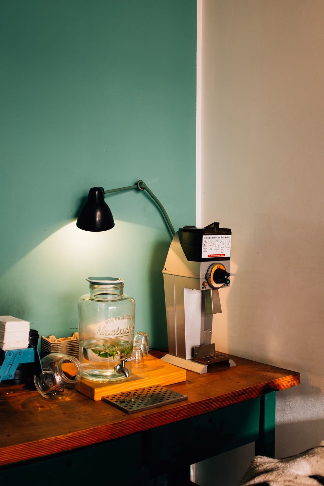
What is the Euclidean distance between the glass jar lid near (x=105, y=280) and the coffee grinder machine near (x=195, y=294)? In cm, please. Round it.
They're about 42cm apart.
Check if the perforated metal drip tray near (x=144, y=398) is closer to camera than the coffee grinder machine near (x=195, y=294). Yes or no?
Yes
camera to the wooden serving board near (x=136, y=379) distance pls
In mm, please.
Estimated at 2012mm.
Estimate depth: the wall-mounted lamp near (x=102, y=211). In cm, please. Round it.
Close to 221cm.
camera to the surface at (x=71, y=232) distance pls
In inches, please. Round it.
Estimated at 92in.
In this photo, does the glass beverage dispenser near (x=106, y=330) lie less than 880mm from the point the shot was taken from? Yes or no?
No
